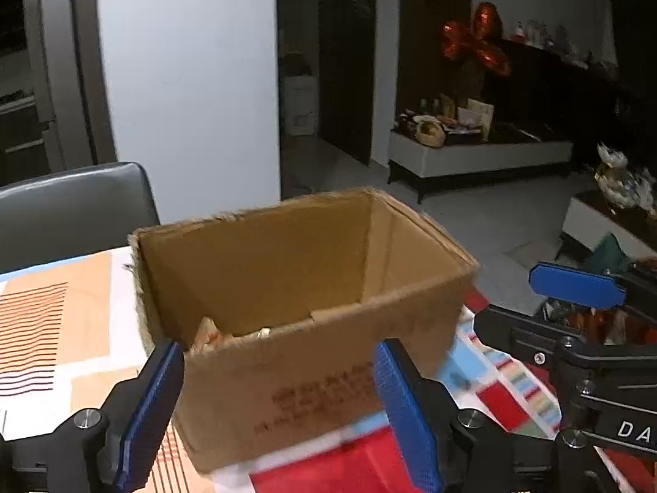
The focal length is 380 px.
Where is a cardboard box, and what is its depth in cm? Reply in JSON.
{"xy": [339, 273], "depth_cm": 39.8}
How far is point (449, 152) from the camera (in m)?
2.151
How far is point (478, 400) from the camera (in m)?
0.315
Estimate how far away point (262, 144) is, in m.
1.382
